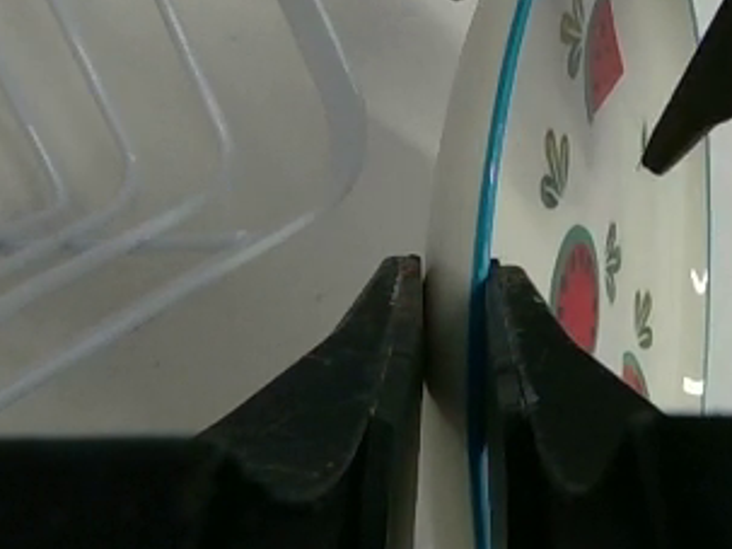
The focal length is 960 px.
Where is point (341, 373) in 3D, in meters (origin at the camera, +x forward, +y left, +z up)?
(0.099, 0.002, -0.010)

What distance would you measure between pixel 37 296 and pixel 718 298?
0.374m

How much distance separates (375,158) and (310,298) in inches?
2.41

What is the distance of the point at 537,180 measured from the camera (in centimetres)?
19.9

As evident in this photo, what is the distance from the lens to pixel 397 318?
11.8 cm

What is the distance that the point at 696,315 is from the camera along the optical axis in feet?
1.013

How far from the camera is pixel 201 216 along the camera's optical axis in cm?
29.2

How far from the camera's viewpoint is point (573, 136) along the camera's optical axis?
217 millimetres

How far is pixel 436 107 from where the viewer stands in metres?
0.371

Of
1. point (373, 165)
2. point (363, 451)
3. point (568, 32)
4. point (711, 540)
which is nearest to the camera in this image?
point (711, 540)

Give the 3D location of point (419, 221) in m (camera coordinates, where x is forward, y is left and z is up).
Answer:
(0.355, -0.020, 0.020)

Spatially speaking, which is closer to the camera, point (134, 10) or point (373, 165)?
point (134, 10)

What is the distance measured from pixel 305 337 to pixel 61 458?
0.277 meters

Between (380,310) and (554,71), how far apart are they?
0.102 m

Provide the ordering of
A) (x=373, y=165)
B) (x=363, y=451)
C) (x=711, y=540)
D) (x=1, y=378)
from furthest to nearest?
(x=373, y=165)
(x=1, y=378)
(x=363, y=451)
(x=711, y=540)

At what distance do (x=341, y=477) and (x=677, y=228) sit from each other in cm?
24.8

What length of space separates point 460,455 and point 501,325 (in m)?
0.035

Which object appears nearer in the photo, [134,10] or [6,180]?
[6,180]

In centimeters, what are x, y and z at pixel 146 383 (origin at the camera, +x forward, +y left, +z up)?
(27.2, 5.9, -2.9)

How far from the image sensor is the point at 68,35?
0.266 meters

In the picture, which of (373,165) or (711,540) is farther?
(373,165)

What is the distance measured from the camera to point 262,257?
305 millimetres

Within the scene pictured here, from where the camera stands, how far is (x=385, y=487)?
0.088m
